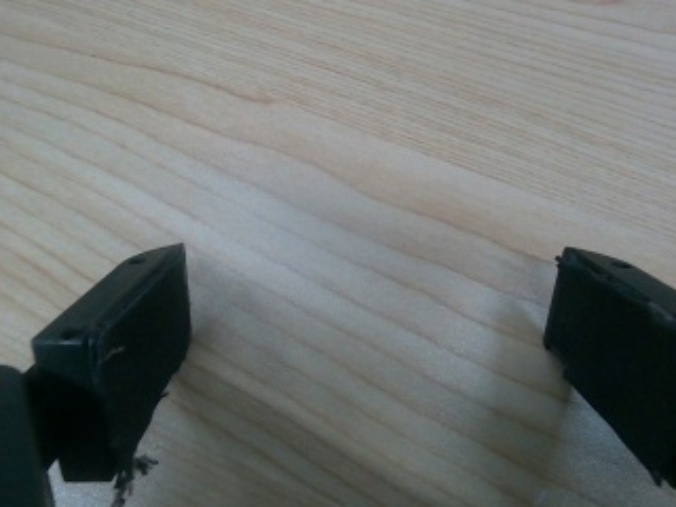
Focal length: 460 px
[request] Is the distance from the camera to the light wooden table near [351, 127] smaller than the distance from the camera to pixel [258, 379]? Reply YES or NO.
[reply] NO
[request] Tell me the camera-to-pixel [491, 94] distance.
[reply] approximately 132 millimeters
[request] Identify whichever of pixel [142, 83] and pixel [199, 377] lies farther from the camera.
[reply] pixel [142, 83]
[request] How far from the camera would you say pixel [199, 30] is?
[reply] approximately 139 millimeters
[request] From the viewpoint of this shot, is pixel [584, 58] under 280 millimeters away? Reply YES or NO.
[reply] YES
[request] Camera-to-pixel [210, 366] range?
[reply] approximately 89 millimeters
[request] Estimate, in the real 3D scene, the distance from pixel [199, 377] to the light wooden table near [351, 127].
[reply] approximately 74 millimeters
